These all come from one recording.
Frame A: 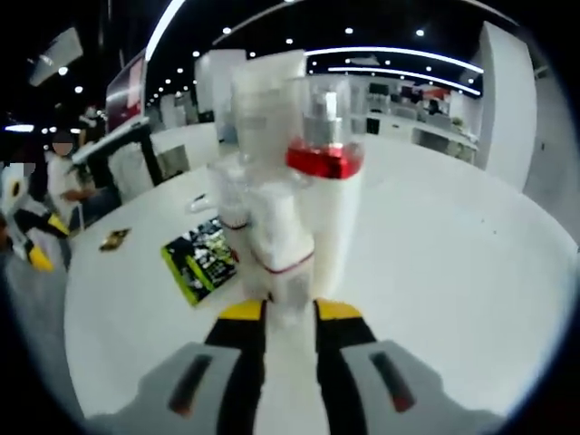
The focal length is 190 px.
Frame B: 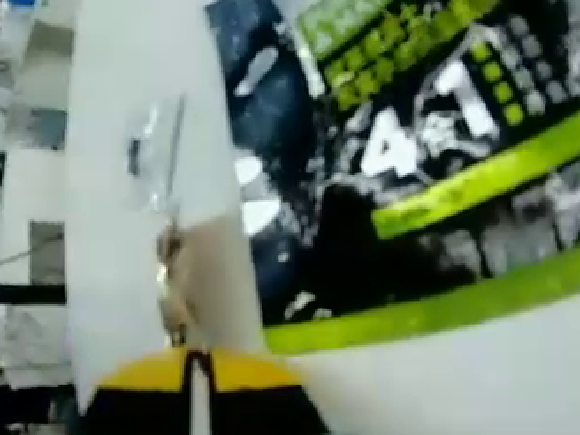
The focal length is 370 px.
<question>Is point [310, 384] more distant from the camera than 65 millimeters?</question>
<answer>yes</answer>
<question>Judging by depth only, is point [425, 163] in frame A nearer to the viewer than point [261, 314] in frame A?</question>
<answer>no</answer>
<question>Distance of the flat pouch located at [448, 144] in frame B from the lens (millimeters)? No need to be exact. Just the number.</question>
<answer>75</answer>
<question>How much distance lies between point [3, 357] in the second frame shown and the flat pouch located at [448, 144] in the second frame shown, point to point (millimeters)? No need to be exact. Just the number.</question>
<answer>1767</answer>
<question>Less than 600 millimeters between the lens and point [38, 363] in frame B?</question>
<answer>no</answer>
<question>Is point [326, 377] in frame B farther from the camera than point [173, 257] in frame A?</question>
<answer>no</answer>
